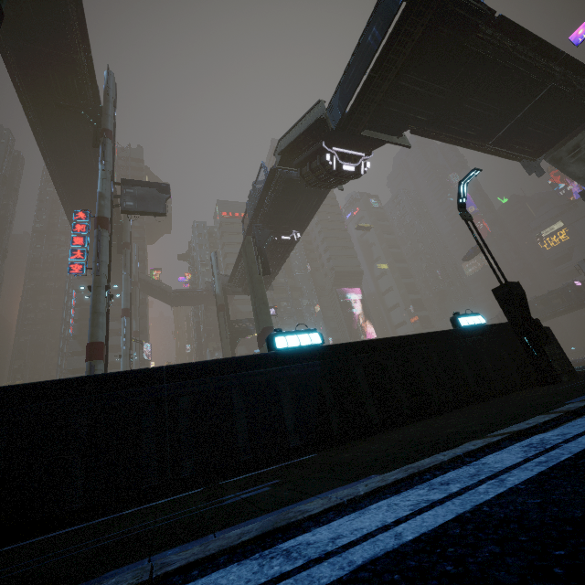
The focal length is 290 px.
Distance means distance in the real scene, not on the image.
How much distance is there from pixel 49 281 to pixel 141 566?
329 feet

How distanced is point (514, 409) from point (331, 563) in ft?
16.7

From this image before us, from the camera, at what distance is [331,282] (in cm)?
7725

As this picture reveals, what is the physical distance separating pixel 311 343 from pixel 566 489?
507 cm

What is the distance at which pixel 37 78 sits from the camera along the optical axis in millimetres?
23000

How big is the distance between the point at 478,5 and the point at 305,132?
29.1 ft

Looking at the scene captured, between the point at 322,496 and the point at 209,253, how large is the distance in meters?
69.0

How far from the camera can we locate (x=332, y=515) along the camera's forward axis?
6.53ft

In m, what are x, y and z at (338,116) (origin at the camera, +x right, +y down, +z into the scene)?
(2.30, -8.75, 14.55)

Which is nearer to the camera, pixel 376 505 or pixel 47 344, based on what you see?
pixel 376 505

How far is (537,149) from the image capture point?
2066cm

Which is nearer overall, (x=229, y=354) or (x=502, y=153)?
(x=502, y=153)

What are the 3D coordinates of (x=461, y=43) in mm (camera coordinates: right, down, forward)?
(7531, -11124, 13062)

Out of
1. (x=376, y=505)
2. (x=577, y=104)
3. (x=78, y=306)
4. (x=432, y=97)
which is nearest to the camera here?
(x=376, y=505)

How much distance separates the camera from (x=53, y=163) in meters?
29.6

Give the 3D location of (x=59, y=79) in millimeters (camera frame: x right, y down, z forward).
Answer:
(-18578, -17045, 23359)

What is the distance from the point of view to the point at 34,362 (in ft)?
236

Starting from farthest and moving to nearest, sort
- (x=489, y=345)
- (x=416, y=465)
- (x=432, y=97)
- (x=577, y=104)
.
(x=577, y=104) > (x=432, y=97) > (x=489, y=345) > (x=416, y=465)

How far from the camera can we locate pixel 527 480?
5.59 ft

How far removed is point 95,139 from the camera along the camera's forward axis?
24094mm

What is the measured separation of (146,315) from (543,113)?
205 ft

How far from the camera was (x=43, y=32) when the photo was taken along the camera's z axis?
68.0 ft

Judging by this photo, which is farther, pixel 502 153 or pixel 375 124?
pixel 502 153
